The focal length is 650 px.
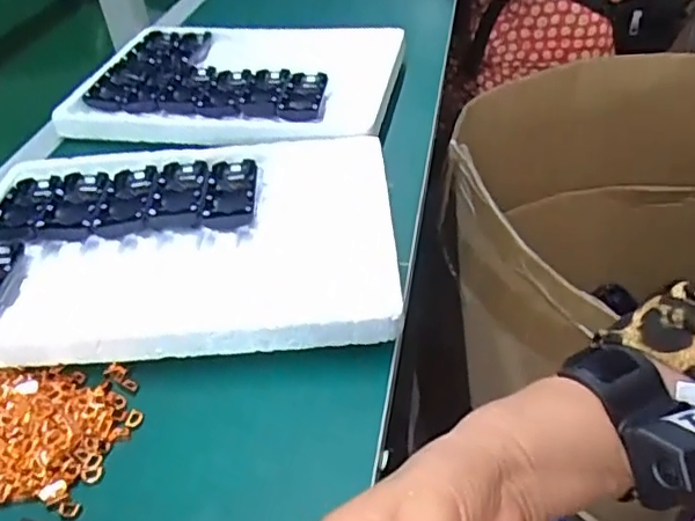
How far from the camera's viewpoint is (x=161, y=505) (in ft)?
1.245

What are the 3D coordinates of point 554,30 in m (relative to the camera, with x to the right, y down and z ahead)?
(0.329, -0.366, 1.043)

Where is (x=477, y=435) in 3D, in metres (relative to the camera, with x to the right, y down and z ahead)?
(0.058, 0.079, 0.294)

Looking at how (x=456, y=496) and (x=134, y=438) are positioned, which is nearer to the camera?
(x=456, y=496)

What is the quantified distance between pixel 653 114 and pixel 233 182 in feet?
2.322

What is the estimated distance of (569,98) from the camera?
0.940 metres

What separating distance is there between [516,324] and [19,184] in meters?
0.488

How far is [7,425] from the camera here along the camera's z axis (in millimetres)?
403

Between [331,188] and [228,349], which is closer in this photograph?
[228,349]

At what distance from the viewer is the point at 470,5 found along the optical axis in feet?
3.425

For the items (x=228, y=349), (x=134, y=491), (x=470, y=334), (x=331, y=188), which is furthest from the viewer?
(x=470, y=334)

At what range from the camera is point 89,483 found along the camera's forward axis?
38.8 cm

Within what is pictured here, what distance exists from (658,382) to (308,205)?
14.72 inches

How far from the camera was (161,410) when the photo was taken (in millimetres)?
423

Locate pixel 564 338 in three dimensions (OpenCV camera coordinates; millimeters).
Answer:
(203, 73, 612)

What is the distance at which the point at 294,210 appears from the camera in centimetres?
62.4

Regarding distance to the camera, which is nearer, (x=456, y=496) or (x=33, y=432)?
(x=456, y=496)

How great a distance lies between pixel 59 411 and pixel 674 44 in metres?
1.195

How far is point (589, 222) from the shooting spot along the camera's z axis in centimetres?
107.9

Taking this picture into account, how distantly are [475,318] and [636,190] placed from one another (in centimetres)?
50.2

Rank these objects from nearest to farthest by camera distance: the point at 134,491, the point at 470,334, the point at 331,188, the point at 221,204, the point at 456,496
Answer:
the point at 456,496
the point at 134,491
the point at 221,204
the point at 331,188
the point at 470,334

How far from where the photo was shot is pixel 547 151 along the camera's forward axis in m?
1.040
